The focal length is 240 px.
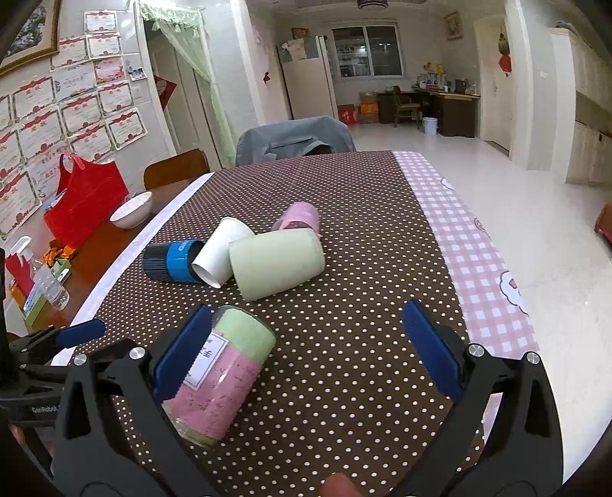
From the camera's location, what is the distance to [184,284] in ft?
1.12

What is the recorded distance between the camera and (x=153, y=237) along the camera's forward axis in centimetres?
49.0

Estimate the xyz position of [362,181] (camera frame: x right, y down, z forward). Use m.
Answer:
(0.123, -0.126, 0.513)

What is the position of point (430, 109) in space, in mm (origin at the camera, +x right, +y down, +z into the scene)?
(2196, -2290, 3371)

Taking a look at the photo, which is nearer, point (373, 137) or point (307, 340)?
point (307, 340)

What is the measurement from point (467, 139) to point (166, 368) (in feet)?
13.73

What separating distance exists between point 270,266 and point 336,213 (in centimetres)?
20.4

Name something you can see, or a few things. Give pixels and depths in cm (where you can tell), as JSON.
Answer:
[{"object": "white cup", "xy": [222, 254], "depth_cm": 30.4}, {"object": "pink cup", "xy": [300, 216], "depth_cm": 32.9}, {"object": "red bag", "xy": [86, 199]}, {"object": "pale green cup", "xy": [277, 264], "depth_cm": 26.0}, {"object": "spray bottle", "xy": [44, 275]}]

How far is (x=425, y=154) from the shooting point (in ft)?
8.25

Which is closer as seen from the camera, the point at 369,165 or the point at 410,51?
the point at 369,165

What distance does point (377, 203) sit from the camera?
16.66 inches

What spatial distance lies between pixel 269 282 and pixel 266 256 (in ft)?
0.10

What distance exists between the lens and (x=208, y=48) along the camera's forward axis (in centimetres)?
164.2

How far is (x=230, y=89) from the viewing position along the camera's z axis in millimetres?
1937

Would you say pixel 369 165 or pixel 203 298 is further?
pixel 369 165

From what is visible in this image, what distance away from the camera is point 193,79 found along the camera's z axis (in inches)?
69.71

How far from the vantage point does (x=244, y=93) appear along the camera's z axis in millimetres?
1977

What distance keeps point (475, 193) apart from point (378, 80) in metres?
3.60
